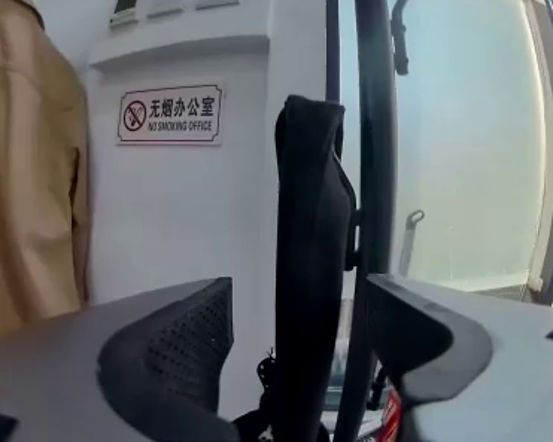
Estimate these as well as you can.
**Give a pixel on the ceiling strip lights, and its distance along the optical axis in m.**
I can't tell, because I don't see any ceiling strip lights.

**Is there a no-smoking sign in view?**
Yep.

